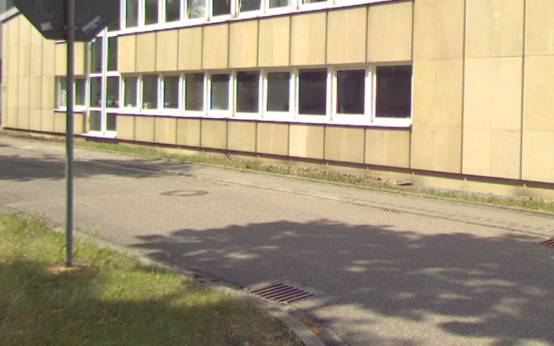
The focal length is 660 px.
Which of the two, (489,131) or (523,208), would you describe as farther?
(489,131)

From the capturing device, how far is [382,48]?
43.8 feet

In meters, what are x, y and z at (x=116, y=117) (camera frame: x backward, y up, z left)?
(-22.14, 1.77, 5.14)

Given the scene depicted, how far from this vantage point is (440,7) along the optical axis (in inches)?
479

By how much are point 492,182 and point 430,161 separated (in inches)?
53.6

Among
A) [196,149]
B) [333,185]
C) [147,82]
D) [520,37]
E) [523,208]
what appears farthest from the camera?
[147,82]

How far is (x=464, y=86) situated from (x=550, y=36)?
1849 mm

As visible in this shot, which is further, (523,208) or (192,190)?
(192,190)

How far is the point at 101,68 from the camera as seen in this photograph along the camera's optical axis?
75.6 feet

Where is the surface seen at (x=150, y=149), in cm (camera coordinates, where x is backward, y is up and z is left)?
(-2080, 72, 381)

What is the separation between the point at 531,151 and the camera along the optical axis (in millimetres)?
10922

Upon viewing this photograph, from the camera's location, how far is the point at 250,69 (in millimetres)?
17009

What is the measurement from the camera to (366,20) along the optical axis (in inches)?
537

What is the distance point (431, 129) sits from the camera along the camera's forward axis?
41.1 feet

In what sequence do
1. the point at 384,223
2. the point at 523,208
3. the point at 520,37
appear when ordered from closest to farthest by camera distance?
the point at 384,223, the point at 523,208, the point at 520,37

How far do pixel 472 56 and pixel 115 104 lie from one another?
576 inches

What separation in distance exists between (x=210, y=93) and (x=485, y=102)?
8.91 metres

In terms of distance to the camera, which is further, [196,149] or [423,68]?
[196,149]

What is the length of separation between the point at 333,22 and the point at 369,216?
6324 millimetres

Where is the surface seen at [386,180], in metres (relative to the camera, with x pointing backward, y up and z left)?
(-13.22, -0.14, -2.20)

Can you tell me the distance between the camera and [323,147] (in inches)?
586

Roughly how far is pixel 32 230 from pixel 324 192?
541 cm

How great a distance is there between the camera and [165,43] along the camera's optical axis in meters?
19.8
